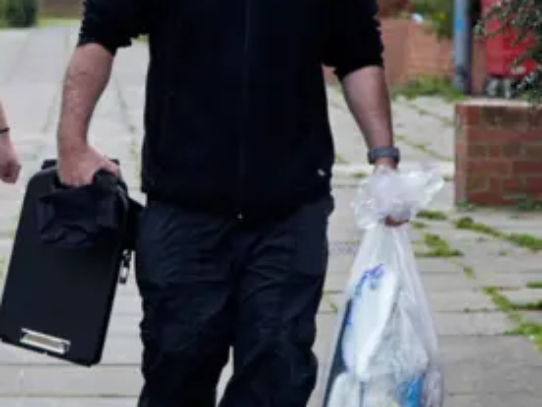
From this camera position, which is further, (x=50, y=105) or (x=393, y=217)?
(x=50, y=105)

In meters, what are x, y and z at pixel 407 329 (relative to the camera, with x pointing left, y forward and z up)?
(-0.32, 5.25, -0.30)

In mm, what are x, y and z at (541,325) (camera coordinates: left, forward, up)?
(-1051, 8616, -474)

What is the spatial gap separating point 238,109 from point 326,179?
12.1 inches

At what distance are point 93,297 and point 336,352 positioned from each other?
0.63 metres

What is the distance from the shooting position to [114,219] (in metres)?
5.33

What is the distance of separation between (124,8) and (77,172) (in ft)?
1.35

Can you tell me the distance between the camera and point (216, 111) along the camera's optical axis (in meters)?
5.19

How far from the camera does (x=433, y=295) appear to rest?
9.45 m

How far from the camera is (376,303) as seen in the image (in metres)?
5.25

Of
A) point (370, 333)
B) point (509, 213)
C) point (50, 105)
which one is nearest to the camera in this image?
point (370, 333)

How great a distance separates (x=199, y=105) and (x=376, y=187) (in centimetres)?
46

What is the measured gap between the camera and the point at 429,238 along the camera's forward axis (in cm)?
1132

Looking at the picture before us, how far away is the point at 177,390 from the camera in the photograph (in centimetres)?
537

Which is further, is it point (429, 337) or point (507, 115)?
point (507, 115)

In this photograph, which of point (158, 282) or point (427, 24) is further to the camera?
point (427, 24)

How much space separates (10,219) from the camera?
12238 mm

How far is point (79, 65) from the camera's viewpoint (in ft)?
17.6

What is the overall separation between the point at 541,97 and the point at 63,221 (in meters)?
1.24

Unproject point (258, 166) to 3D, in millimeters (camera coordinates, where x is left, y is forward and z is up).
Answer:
(30, 5193, 88)

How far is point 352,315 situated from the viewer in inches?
208

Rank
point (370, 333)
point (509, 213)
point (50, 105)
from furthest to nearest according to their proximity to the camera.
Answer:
point (50, 105) → point (509, 213) → point (370, 333)

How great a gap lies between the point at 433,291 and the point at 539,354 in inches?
61.1
